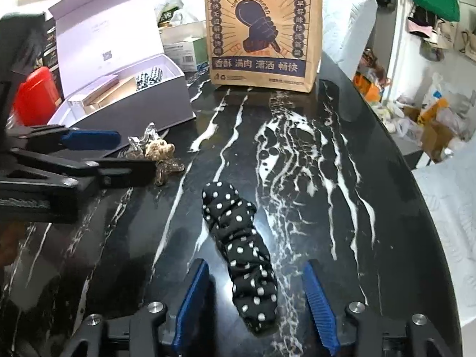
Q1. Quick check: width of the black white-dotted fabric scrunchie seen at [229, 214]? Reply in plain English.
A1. Approximately 0.9 inches.

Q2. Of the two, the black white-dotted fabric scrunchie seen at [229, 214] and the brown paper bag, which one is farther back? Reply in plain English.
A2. The farther one is the brown paper bag.

